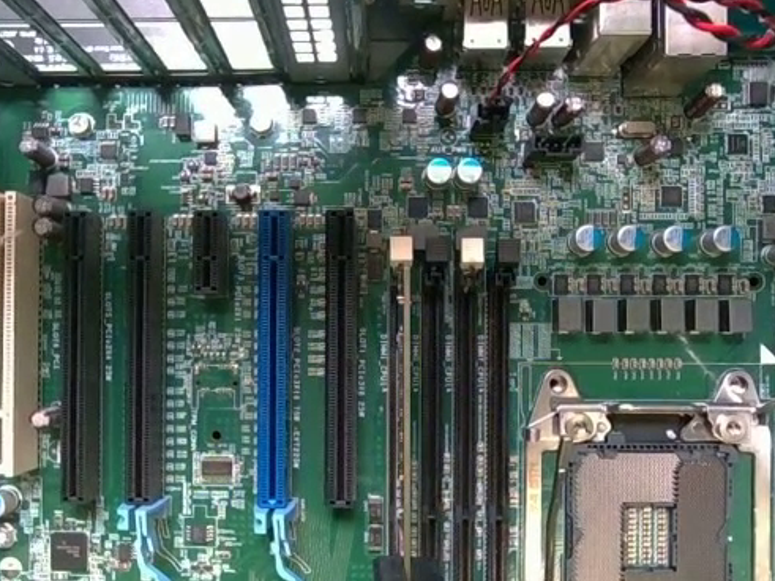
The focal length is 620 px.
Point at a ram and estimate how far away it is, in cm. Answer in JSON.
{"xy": [401, 395], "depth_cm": 19.4}
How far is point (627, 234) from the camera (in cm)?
18.7
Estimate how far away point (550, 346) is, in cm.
19.5
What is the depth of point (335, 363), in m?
0.194
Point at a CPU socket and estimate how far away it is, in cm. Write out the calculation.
Position in the image: (647, 528)
Edges: (523, 527), (774, 527)
Size in pixels = 774 - 523 = 251 px
Actual size ~ 7.8 cm
Distance = focal length * actual size / size in pixels = 620 * 7.8 / 251 = 19.3 cm
